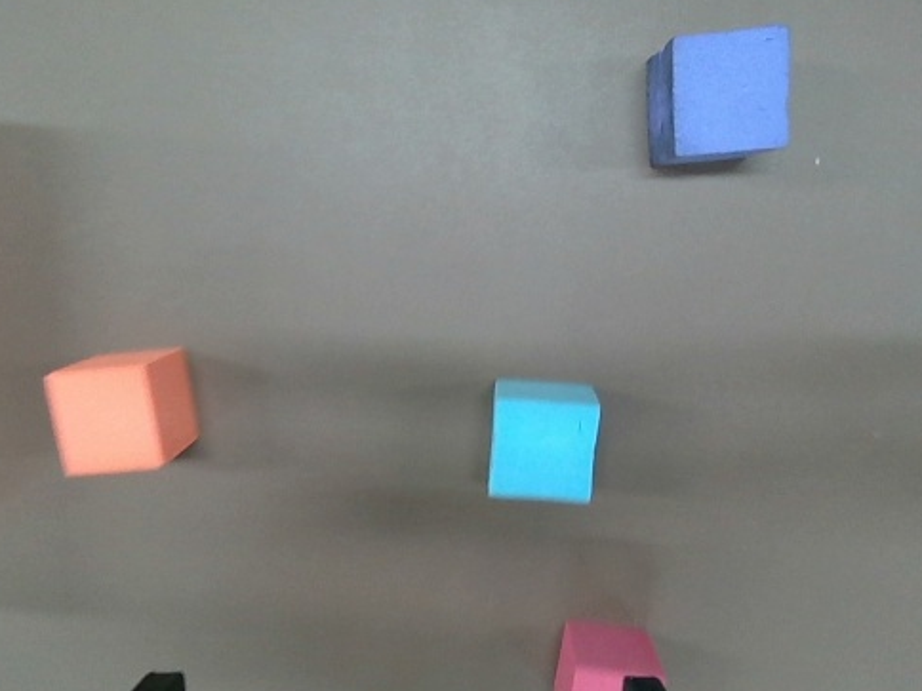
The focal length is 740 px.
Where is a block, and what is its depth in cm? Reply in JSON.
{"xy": [124, 414], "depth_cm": 42.8}
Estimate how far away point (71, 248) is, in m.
0.465
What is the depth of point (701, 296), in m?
0.459
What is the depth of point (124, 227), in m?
0.461
